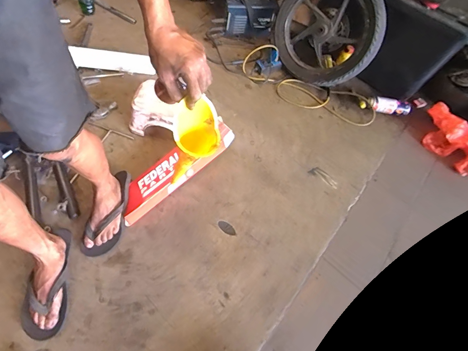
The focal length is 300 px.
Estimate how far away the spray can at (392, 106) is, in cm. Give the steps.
Edges: (367, 102), (412, 108)
Physical span ≈ 20.2 cm
Apparent span = √((412 − 367)² + (108 − 102)²) = 45 px
Distance from the camera = focal length × physical span / apparent span = 300 × 20.2 / 45 = 134.7 cm
